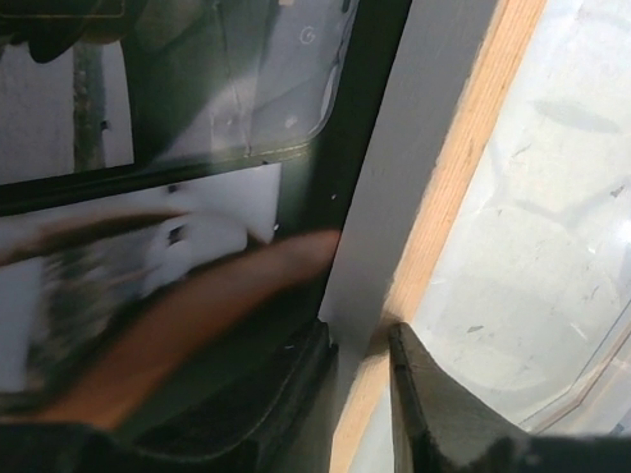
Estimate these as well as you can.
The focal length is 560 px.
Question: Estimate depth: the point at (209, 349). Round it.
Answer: around 0.14m

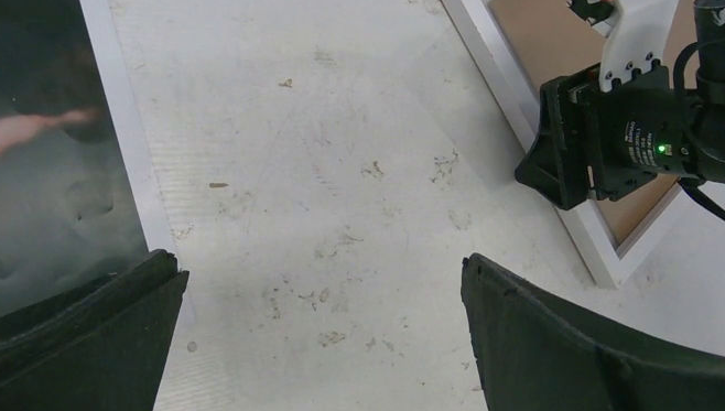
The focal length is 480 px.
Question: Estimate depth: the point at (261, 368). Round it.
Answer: around 0.33m

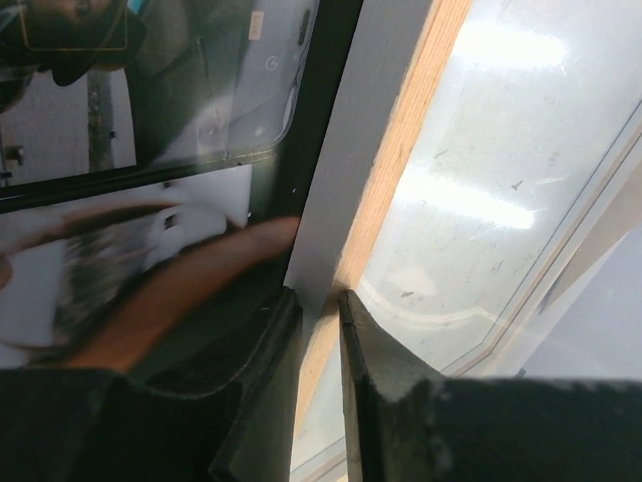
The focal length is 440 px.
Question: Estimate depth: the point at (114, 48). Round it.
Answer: around 0.08m

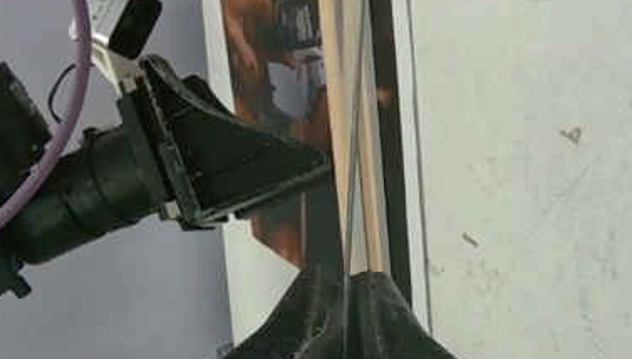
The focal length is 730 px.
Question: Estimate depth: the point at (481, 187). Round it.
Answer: around 0.33m

